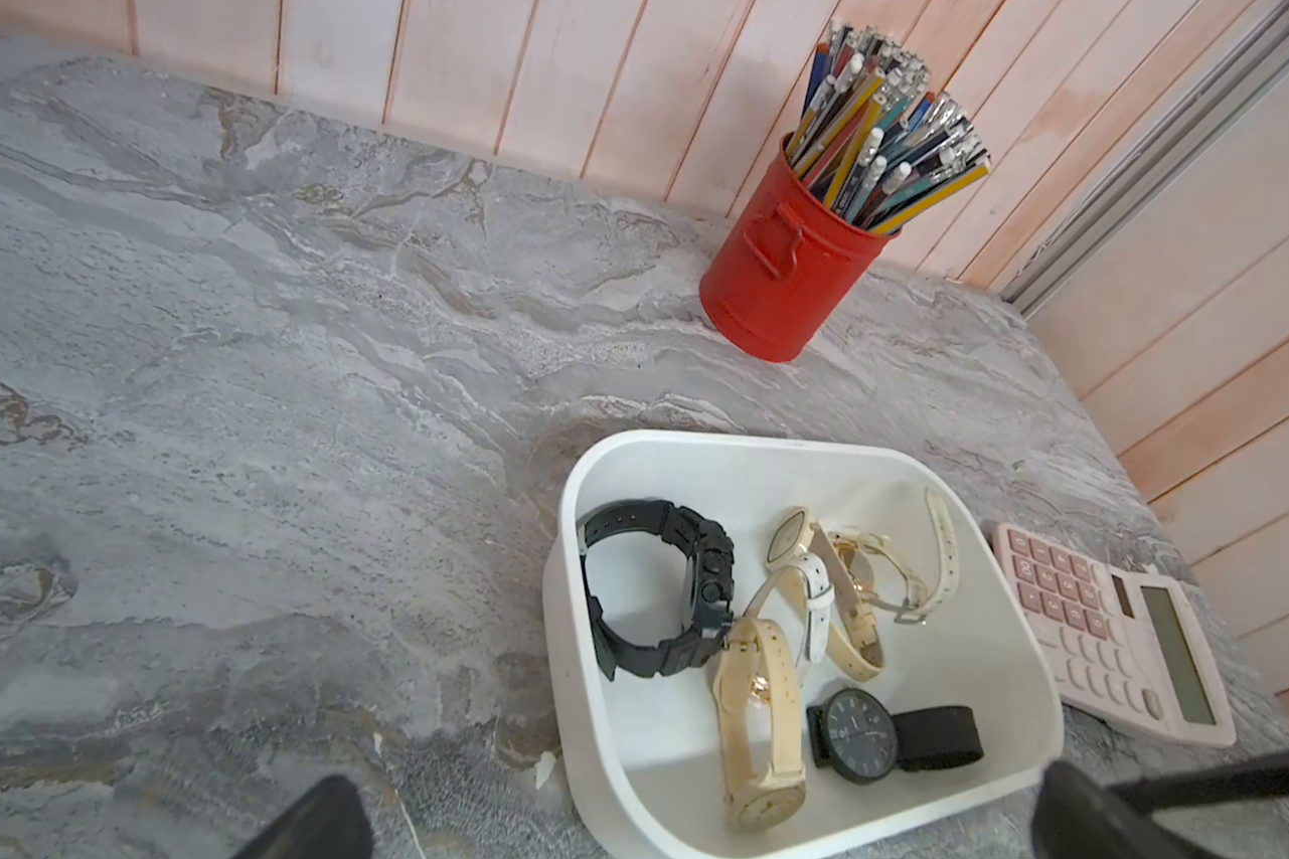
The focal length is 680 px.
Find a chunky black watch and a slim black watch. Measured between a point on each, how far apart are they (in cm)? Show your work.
Chunky black watch: pixel (692, 533), depth ≈ 31.6 cm
Slim black watch: pixel (860, 738), depth ≈ 31.8 cm
Gap in the image plane ≈ 12.0 cm
Depth gap = 31.8 - 31.6 = 0.2 cm
Distance = sqrt(gap in the image plane^2 + depth gap^2) = sqrt(12.0^2 + 0.2^2) = 12.0 cm
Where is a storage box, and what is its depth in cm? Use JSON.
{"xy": [639, 725], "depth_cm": 28.5}
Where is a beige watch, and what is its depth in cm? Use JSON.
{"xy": [760, 797], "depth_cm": 26.3}
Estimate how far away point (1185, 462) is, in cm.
67.0
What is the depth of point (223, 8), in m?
0.39
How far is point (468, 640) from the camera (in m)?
0.28
